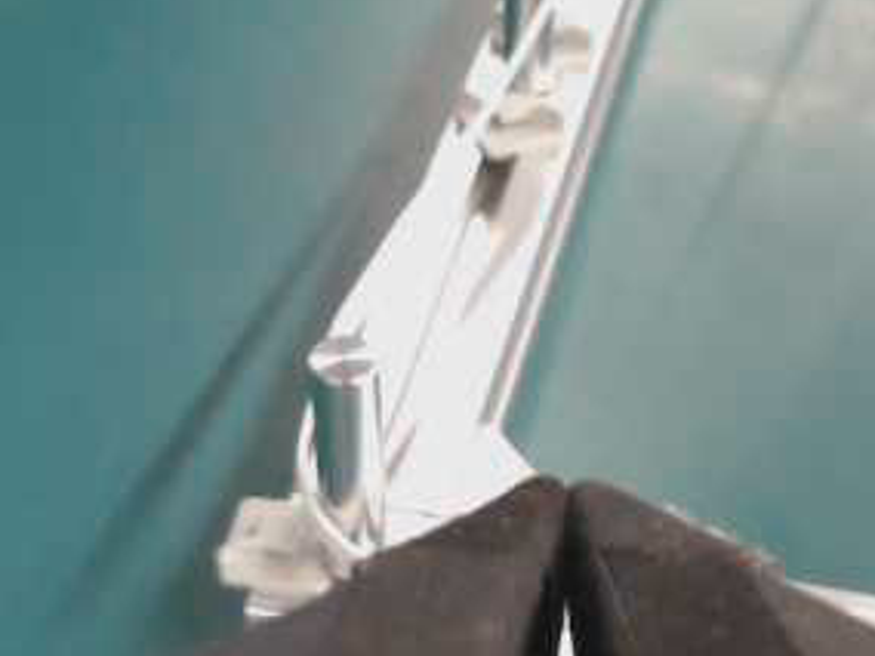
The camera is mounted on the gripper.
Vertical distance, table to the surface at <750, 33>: 0 cm
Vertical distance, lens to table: 31 cm
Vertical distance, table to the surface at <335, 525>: 4 cm
